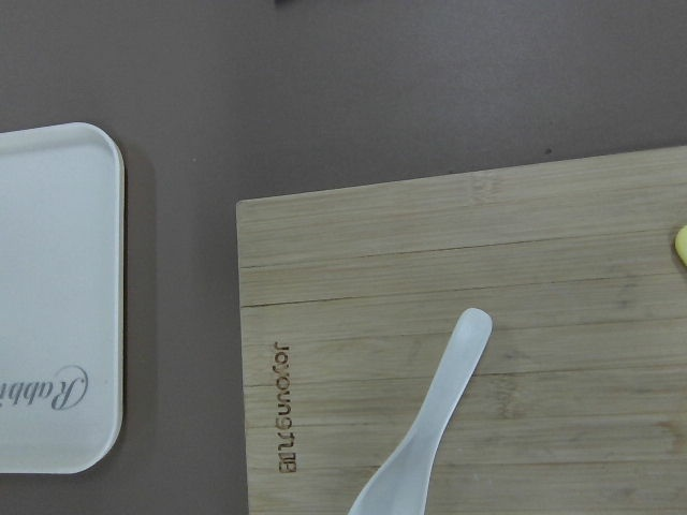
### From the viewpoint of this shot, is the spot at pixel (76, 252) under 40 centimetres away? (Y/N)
Y

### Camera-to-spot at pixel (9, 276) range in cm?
32.5 centimetres

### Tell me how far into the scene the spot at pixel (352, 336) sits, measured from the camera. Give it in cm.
27.6 centimetres

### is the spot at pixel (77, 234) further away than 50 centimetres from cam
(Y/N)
N

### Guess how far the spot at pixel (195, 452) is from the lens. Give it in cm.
29.6 centimetres

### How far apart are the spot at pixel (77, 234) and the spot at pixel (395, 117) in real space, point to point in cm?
21.6 centimetres

